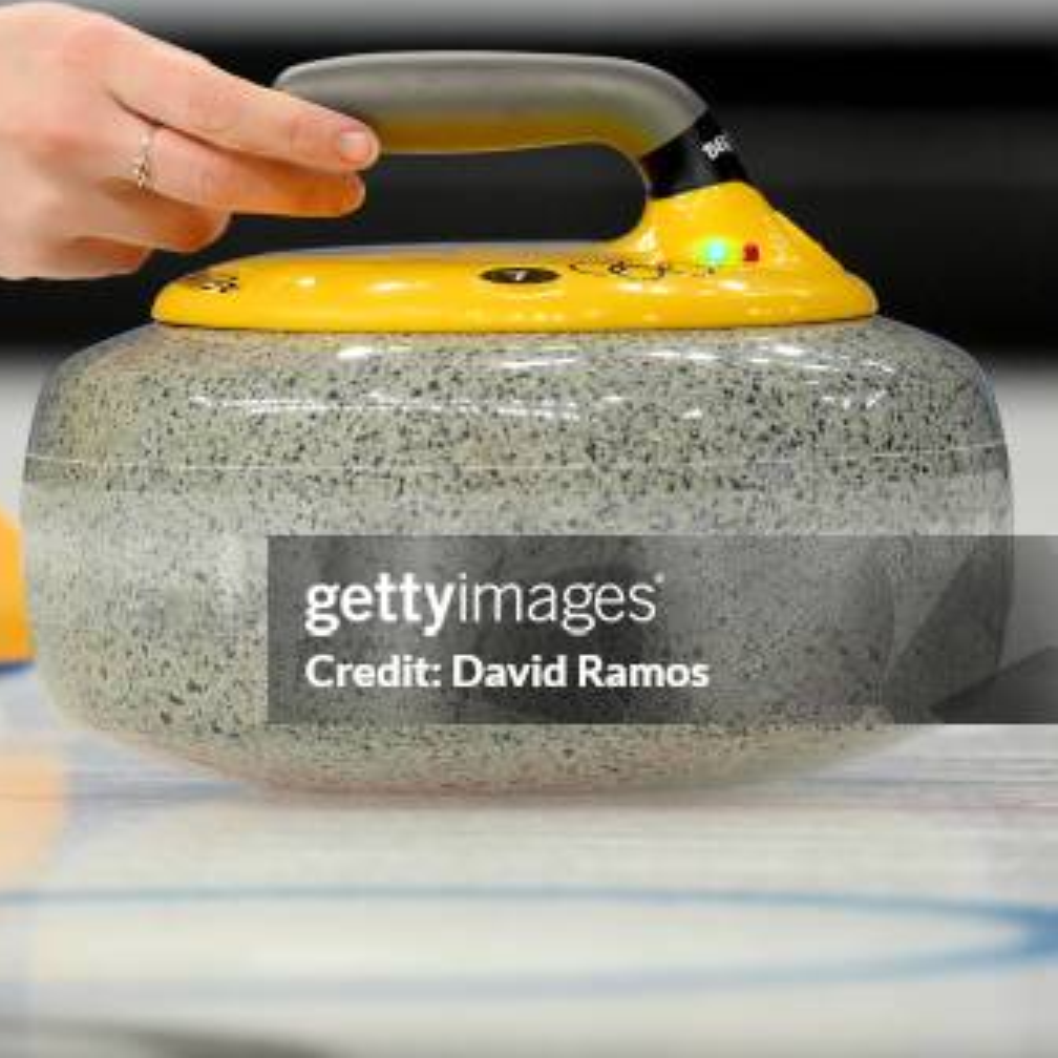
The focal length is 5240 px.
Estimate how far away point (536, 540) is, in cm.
148.1
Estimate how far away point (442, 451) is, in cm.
148.8
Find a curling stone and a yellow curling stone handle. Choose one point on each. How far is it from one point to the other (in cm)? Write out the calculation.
Curling stone: at (524, 451), depth: about 148.3 cm
Yellow curling stone handle: at (540, 284), depth: about 152.7 cm
Difference in the image plane: about 4.9 cm
Depth difference = 152.7 - 148.3 = 4.4 cm
Straight-line distance = sqrt(difference in the image plane^2 + depth difference^2) = sqrt(4.9^2 + 4.4^2) = 6.6 cm
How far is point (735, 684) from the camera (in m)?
1.495
